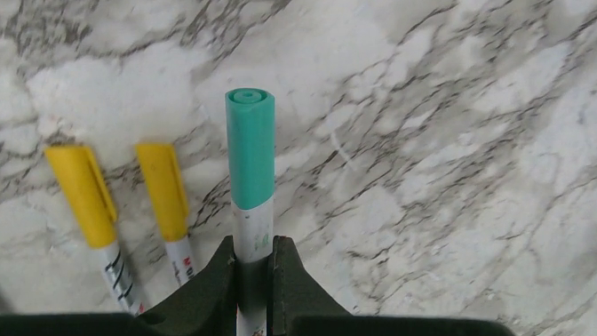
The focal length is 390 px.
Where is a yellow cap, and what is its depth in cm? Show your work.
Pixel: (70, 158)
Opposite edges: (64, 145), (111, 242)
Size in pixels = √((111 - 64)² + (242 - 145)²) = 108 px
Actual size ≈ 4.0 cm
Depth = focal length · actual size / size in pixels = 390 · 4.0 / 108 = 14.4 cm
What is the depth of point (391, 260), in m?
0.222
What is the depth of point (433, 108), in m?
0.201
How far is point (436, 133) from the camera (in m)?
0.207
